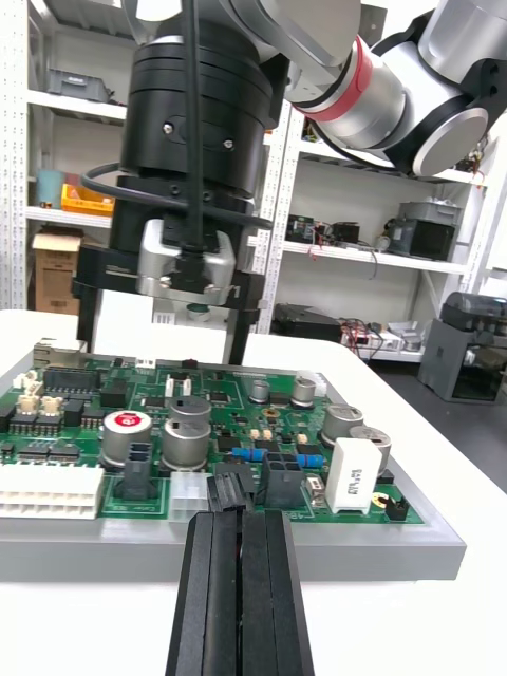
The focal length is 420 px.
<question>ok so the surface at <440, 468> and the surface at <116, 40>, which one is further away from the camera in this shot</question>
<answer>surface at <116, 40></answer>
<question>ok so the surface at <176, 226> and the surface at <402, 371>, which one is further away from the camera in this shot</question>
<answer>surface at <402, 371></answer>
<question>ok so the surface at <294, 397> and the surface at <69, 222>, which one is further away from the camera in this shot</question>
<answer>surface at <69, 222></answer>
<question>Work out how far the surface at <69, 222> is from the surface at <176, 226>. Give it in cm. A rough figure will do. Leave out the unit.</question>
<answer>229</answer>
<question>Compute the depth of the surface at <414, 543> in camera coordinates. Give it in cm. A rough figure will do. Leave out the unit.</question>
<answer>14</answer>
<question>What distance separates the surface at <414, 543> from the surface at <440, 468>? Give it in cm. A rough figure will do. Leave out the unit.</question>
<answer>40</answer>
